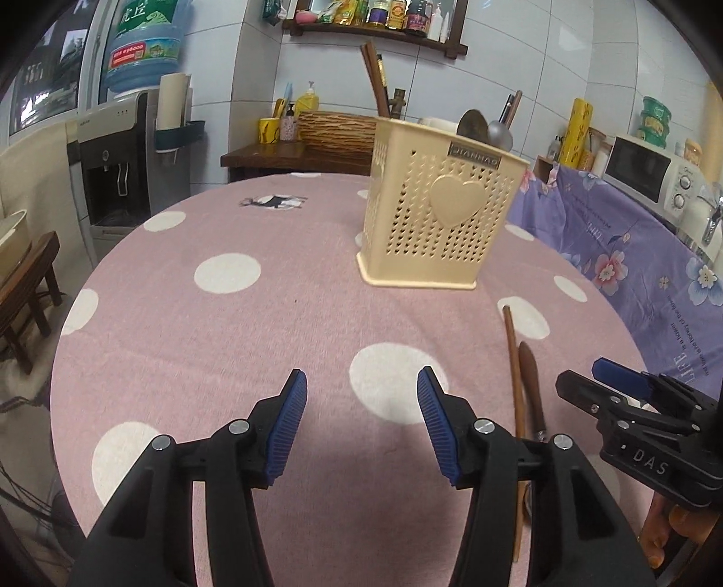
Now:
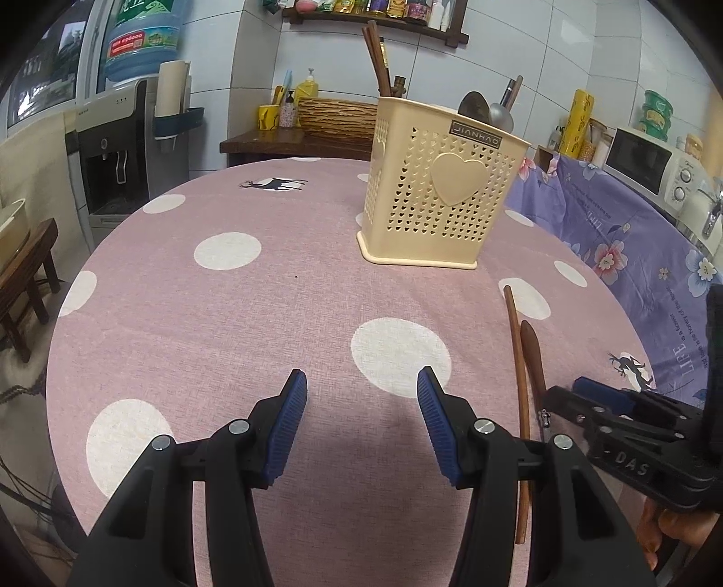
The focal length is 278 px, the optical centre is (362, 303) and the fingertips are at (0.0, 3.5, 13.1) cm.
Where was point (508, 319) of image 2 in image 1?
[507, 340]
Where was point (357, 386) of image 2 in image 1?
[356, 413]
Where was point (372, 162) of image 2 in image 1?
[371, 180]
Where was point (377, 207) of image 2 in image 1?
[376, 229]
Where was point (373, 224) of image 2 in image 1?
[371, 247]
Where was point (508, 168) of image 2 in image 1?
[507, 188]
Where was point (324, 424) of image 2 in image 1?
[322, 450]
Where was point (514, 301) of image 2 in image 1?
[513, 322]
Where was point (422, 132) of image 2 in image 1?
[420, 154]
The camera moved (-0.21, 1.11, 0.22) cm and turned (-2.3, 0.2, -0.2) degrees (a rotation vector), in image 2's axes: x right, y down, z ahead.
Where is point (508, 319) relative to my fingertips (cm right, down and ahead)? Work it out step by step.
Same point in image 1: (507, 340)
Lens distortion: too large to triangulate
Depth by eye: about 24.1 cm
Right of the camera: about 14.1 cm
Down from the camera: about 1.5 cm
From the fingertips = (right, down, depth) - fingertips = (14.1, 1.5, 24.1) - (0.0, 3.5, 13.1) = (14.1, -2.0, 11.0) cm
If I closed now, would that point be between the fingertips? no
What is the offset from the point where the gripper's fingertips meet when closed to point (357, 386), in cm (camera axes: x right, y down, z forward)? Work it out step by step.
Same point in image 1: (356, 413)
Lens distortion: too large to triangulate
Depth by eye: about 16.6 cm
Right of the camera: about -0.3 cm
Down from the camera: about 5.2 cm
From the fingertips = (right, down, depth) - fingertips = (-0.3, 5.2, 16.6) - (0.0, 3.5, 13.1) = (-0.3, 1.7, 3.5) cm
If I closed now, would that point be between the fingertips? no
